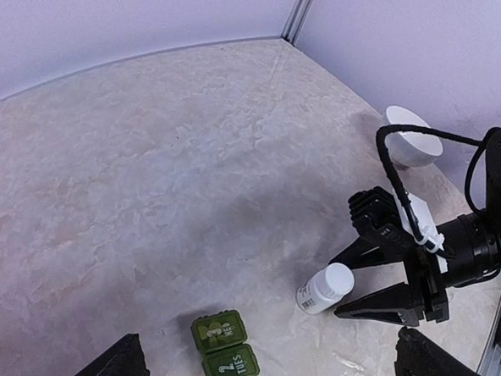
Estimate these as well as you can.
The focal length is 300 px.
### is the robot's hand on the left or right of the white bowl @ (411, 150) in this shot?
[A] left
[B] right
A

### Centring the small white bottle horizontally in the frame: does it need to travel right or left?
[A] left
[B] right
A

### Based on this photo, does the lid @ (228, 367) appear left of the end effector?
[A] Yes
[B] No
A

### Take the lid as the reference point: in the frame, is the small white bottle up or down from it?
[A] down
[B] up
B

